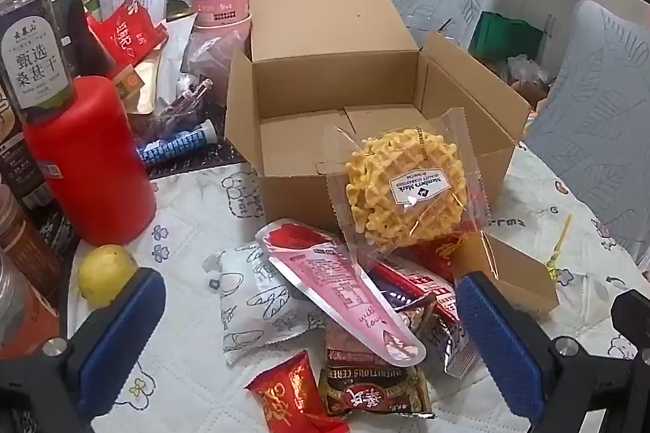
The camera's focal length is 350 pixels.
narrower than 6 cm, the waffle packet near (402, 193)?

No

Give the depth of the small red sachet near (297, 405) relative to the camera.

It's 18.2 cm away.

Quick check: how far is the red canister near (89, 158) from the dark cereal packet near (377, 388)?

About 27.7 cm apart.

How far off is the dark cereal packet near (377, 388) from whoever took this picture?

Depth: 18.7 cm.

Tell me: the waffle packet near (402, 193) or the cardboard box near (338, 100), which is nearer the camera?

The waffle packet.

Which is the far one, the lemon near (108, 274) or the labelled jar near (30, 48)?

I think the lemon.

